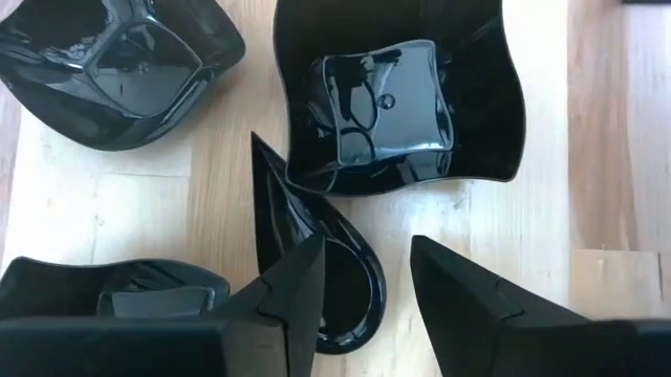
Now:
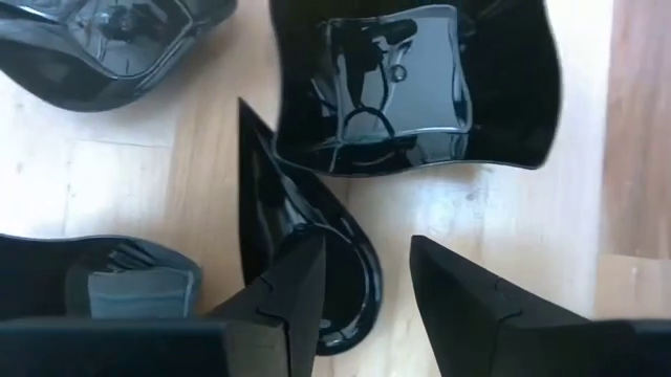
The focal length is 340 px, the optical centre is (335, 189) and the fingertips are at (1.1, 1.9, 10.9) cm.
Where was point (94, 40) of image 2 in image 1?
[115, 84]
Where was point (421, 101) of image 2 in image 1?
[409, 124]
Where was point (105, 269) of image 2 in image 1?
[129, 289]
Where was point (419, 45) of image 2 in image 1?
[403, 75]
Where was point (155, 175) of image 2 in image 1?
[175, 202]
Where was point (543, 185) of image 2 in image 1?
[518, 192]
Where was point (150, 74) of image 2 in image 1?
[169, 113]
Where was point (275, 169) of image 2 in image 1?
[288, 193]
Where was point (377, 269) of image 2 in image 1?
[380, 275]
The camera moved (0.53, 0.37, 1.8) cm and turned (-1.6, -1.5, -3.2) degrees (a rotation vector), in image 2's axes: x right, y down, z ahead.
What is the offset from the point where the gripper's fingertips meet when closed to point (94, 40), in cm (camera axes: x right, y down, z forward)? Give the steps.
Same point in image 1: (115, 84)
Lens distortion: small
Without the rotation = (115, 84) rotated by (1.6, 1.5, 3.2) degrees = (132, 63)
Shift in x = 132 - 94 = 38 px
Pixels from centre = 132 - 335 = -203 px
Depth = (focal length × move right - pixels from centre × move ahead) / shift = (340 × 0.53 - (-203) × 1.8) / 38 = (180.2 - (-365.4)) / 38 = 545.6 / 38 = 14.4 cm
Right of the camera ≈ -10.4 cm
Down from the camera ≈ -6.4 cm
From the fingertips = (right, down, depth) - fingertips = (-10.4, -6.4, 14.4) - (1.1, 1.9, 10.9) = (-11.5, -8.3, 3.5) cm
Between the fingers? no
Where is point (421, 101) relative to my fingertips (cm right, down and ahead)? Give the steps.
Same point in image 1: (409, 124)
Lens distortion: small, but the parallax is too slight for a reliable depth
Depth by eye ≈ 12.9 cm
Right of the camera = (x - centre x) × depth / focal length = (421 - 335) × 12.9 / 340 = 3.3 cm
Down from the camera = (y - centre y) × depth / focal length = (101 - 189) × 12.9 / 340 = -3.3 cm
From the fingertips = (right, down, depth) - fingertips = (3.3, -3.3, 12.9) - (1.1, 1.9, 10.9) = (2.2, -5.2, 2.0) cm
Between the fingers? no
